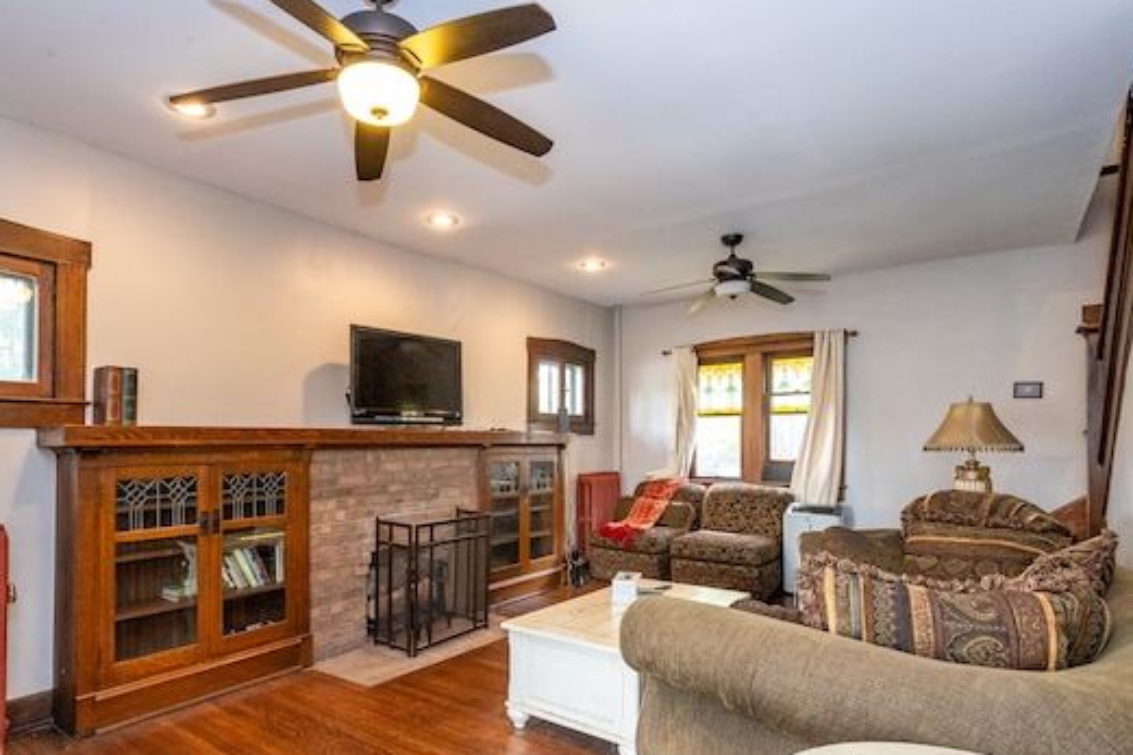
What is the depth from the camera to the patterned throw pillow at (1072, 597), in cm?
158.9
